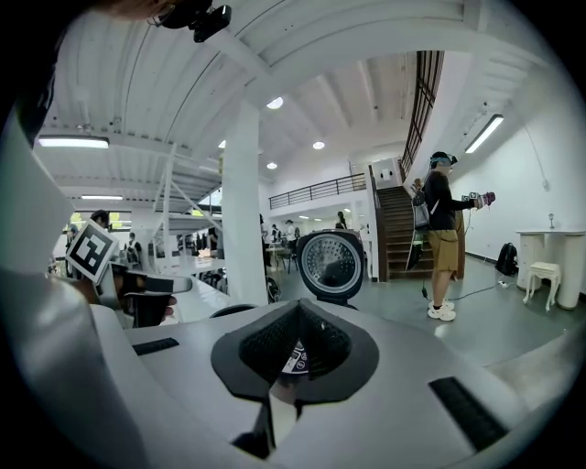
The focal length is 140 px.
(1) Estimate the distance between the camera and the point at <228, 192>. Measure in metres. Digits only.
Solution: 1.02
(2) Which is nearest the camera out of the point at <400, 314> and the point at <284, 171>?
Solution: point at <400, 314>
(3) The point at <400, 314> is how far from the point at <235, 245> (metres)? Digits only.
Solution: 1.94
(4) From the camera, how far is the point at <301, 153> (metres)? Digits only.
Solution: 6.29
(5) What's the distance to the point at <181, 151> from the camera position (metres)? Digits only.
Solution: 1.70
